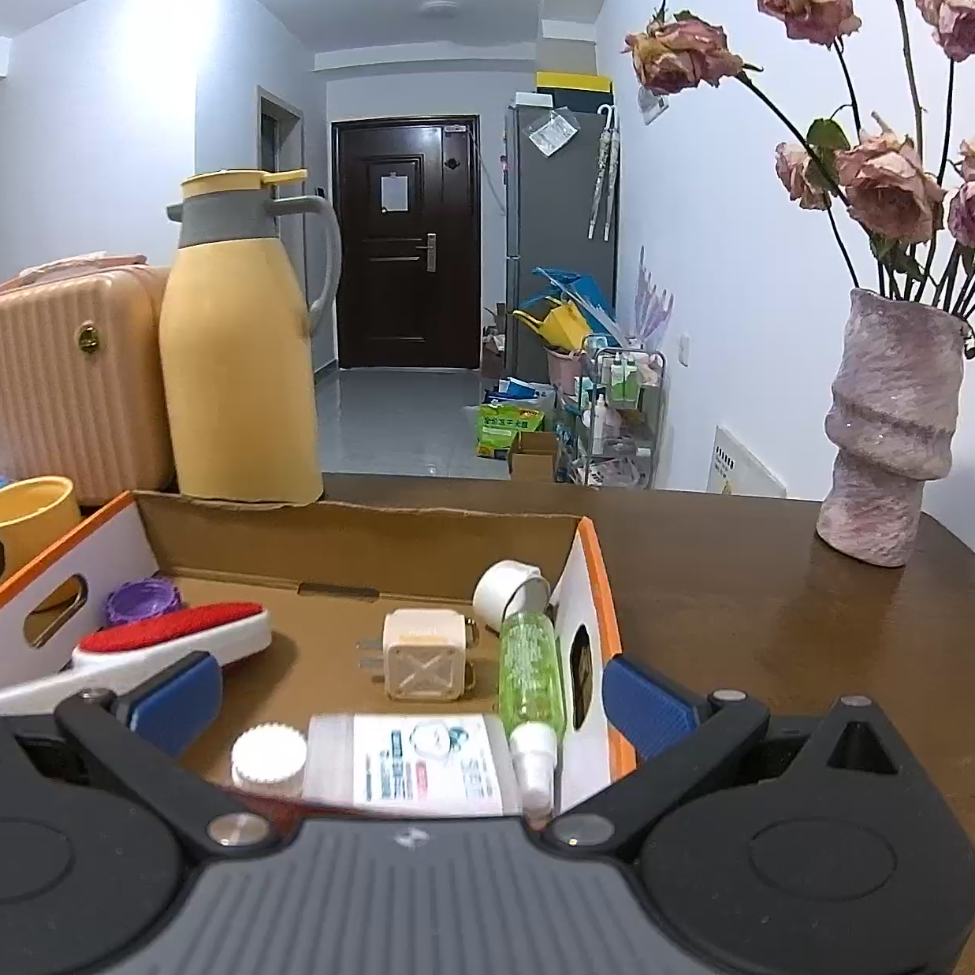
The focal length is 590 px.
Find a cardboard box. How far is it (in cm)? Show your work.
Position in the image: (532, 457)
Opposite edges: (509, 454), (557, 457)
Apparent size = √((557 - 509)² + (457 - 454)²) = 48 px
Real size ≈ 18.2 cm
Distance from the camera = focal length × real size / apparent size = 590 × 18.2 / 48 = 223.7 cm
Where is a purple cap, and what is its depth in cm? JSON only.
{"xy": [143, 599], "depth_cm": 36.6}
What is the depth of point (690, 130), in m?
1.360
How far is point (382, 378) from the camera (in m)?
4.540
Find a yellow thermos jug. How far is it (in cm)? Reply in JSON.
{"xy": [235, 325], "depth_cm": 44.9}
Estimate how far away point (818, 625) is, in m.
0.355
